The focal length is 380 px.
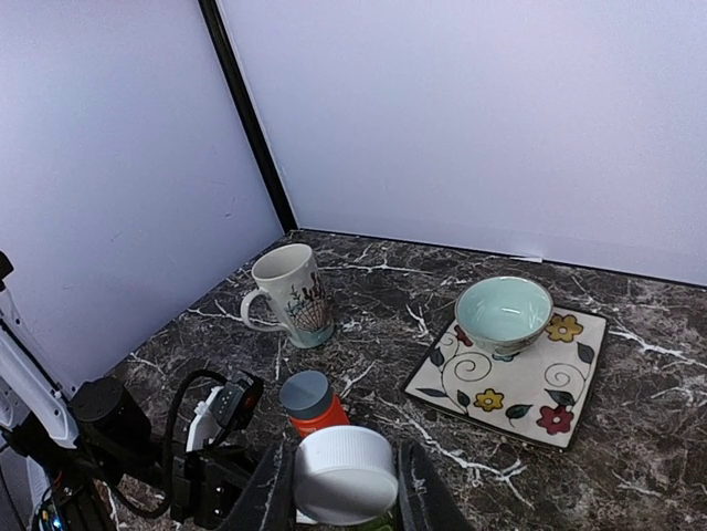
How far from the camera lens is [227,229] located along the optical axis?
2.970 feet

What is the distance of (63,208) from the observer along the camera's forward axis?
0.602 metres

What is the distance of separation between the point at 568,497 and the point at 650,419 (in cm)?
13.0

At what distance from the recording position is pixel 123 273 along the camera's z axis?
2.351 feet

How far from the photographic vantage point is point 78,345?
0.651 meters

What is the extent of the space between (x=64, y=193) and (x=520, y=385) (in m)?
0.834

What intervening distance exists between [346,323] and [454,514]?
0.539m

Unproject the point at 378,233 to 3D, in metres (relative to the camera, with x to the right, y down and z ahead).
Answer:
(0.079, -0.072, 0.841)

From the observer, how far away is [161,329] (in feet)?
2.449

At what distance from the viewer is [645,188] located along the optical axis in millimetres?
420

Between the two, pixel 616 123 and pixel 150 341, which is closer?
pixel 616 123

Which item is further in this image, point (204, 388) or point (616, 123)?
point (204, 388)

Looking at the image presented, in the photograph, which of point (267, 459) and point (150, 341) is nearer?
point (267, 459)

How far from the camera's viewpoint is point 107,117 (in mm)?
639

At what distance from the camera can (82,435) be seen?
0.291m

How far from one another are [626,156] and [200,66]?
88.5 cm

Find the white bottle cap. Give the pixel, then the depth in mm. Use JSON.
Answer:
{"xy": [345, 470], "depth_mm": 80}

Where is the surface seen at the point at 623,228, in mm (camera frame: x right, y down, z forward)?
(436, -59, 475)
